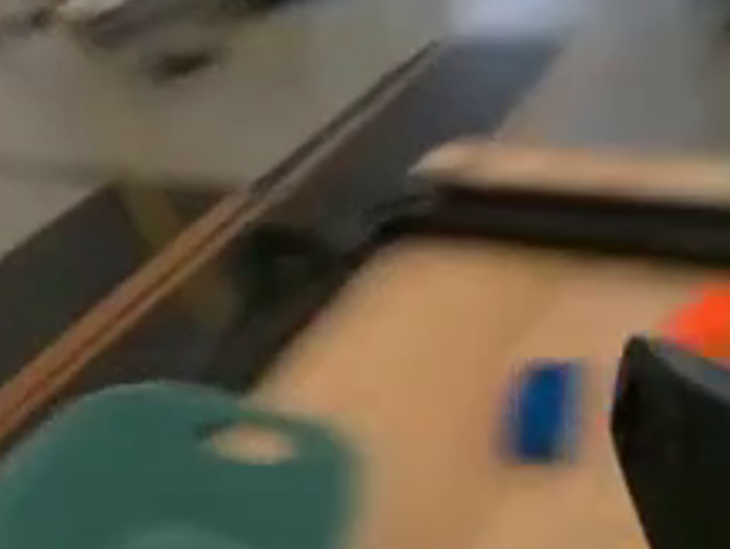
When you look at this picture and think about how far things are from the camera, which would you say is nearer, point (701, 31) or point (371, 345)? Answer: point (371, 345)
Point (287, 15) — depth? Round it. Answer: around 4.8 metres
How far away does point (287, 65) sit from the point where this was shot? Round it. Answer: around 4.1 metres
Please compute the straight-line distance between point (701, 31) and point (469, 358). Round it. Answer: around 3.7 metres
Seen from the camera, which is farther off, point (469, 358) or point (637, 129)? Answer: point (637, 129)
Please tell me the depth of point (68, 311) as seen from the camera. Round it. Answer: around 2.5 metres
